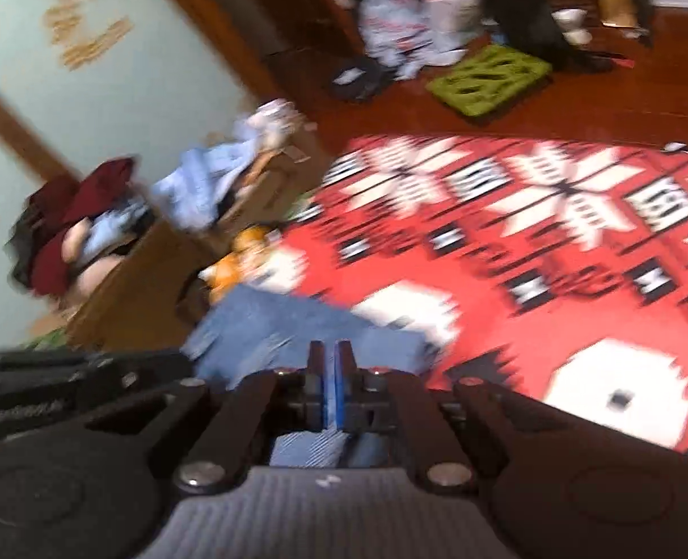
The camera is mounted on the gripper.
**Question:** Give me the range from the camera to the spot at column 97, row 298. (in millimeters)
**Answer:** 889 mm

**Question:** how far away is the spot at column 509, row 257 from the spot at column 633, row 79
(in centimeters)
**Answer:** 109.6 cm

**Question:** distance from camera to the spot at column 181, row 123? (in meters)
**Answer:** 1.304 m

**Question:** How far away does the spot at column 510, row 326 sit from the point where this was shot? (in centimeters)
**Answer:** 21.1 cm

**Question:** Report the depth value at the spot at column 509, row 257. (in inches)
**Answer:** 9.2 in

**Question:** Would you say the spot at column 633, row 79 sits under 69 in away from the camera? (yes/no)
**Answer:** Yes

